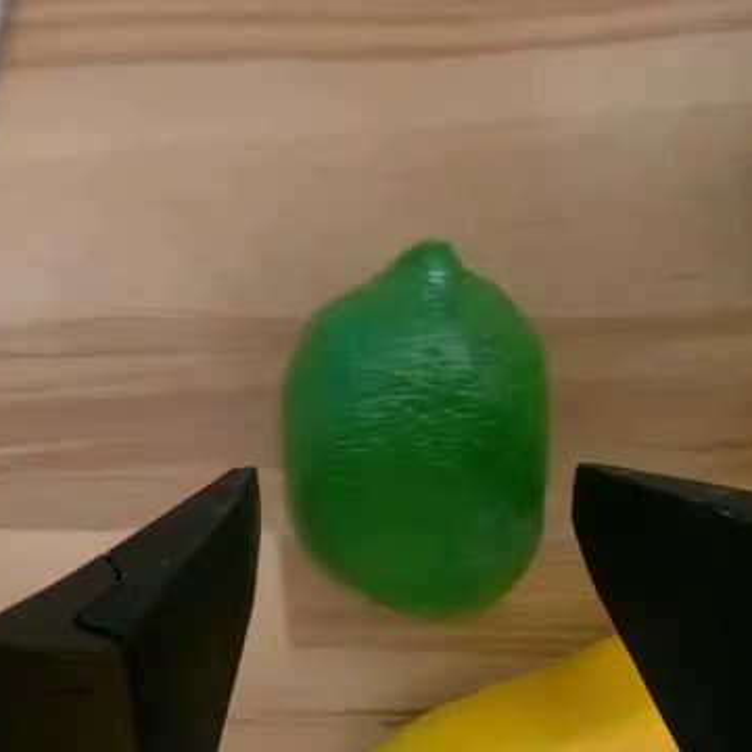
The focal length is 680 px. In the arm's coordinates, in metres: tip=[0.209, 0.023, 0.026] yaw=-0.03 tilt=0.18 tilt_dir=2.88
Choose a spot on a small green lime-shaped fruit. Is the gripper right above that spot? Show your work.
Small green lime-shaped fruit: pixel (418, 456)
Going straight down, the gripper lands at: (426, 479)
Gap right in the picture: about -0.002 m
Gap up in the picture: about 0.004 m
Picture right, in the arm's axes = (cos(yaw), sin(yaw)) = (cos(-0.03), sin(-0.03)) = (1.000, -0.030)
Picture up, in the arm's axes = (-sin(yaw), cos(yaw)) = (0.030, 1.000)
Move = gap right * picture right + gap up * picture up = -0.002 * (1.000, -0.030) + 0.004 * (0.030, 1.000) = (-0.002, 0.004) m
New position = tip + move = (0.209, 0.023) + (-0.002, 0.004) = (0.207, 0.027) m
Length of the move = sqrt((-0.002)^2 + 0.004^2) = 0.004 m
Lined up (within 0.02 m)? 0.004 < 0.02, so yes
